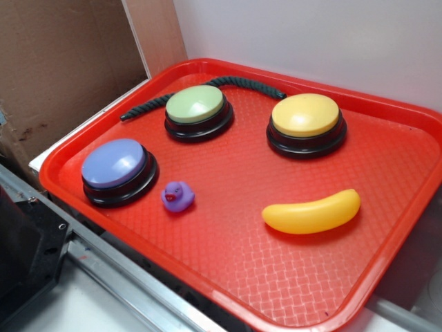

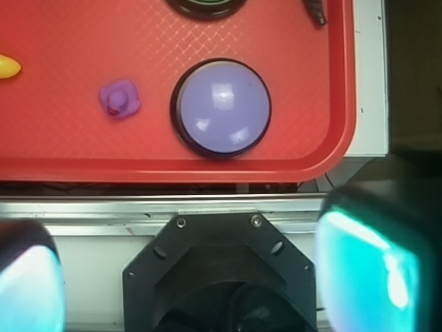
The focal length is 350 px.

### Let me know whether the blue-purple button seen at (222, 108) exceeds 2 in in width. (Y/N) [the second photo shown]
Y.

